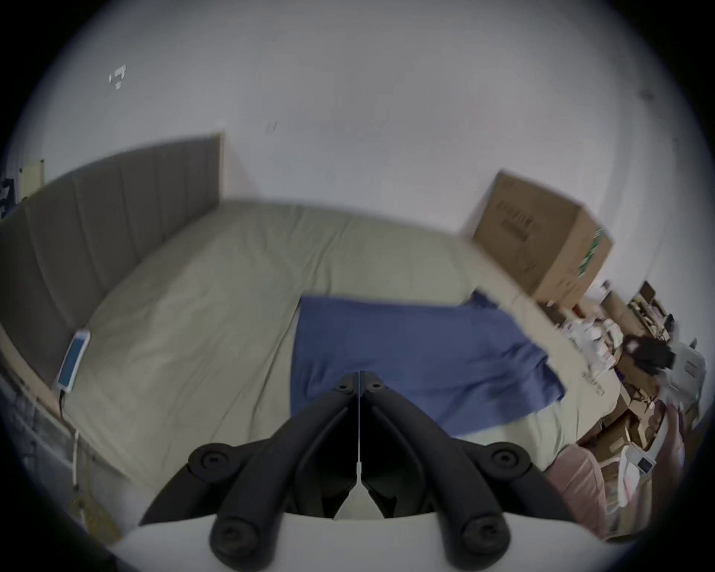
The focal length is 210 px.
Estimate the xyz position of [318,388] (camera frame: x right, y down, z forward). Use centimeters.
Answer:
(-6.2, 16.1, 30.8)

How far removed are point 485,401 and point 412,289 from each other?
1.130 feet

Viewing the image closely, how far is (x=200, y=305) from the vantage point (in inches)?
14.70

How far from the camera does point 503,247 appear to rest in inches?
37.34

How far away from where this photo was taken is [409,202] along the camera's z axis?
42.09 inches

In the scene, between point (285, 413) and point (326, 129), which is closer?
point (285, 413)

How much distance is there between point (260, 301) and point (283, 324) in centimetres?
8.5

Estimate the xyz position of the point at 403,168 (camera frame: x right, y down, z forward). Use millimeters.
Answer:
(234, -603, 951)

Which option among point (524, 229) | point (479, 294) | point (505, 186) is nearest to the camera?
point (479, 294)

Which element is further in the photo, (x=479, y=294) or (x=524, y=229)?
(x=524, y=229)

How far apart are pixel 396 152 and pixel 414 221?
397 mm

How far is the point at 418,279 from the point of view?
0.632m

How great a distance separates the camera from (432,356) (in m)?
0.403

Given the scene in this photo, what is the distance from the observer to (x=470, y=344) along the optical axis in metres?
0.452

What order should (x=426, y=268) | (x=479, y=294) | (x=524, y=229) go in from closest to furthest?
1. (x=479, y=294)
2. (x=426, y=268)
3. (x=524, y=229)

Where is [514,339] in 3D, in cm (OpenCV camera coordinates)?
(45.9, 15.4, 49.8)

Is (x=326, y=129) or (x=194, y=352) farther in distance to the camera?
(x=326, y=129)

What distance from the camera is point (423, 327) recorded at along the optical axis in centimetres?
46.5

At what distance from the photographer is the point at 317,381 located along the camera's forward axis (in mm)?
317

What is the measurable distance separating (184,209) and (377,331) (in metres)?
0.831

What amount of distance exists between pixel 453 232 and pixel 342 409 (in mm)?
1321

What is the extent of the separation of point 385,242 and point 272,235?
0.419 metres

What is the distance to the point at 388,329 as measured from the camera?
440mm
